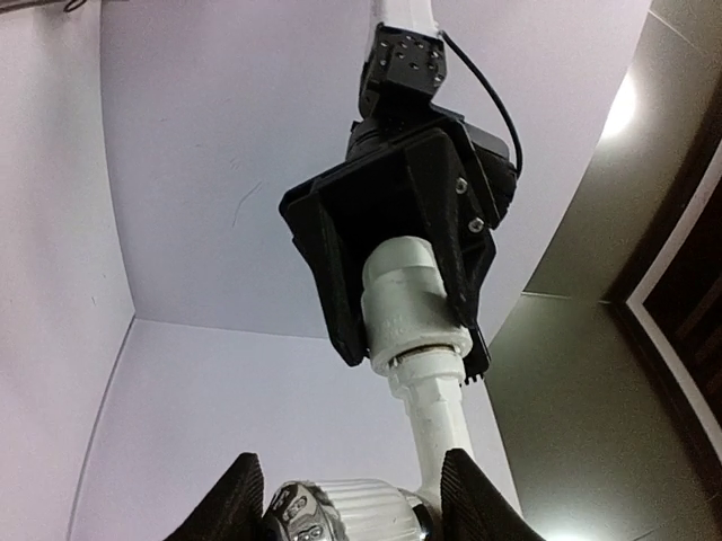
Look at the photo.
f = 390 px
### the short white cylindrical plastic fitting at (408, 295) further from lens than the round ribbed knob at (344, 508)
yes

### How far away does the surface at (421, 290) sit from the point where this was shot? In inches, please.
Seen from the camera, the surface at (421, 290) lies at a depth of 5.3 inches.

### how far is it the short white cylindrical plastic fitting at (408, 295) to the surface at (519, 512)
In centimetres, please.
The real-world distance between the short white cylindrical plastic fitting at (408, 295) and the surface at (519, 512) is approximately 89.9 centimetres.

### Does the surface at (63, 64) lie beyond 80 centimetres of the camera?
no

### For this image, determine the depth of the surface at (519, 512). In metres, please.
The range from the camera to the surface at (519, 512) is 0.735 metres.

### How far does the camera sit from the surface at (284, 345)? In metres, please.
In this image, the depth of the surface at (284, 345) is roughly 0.973 metres.

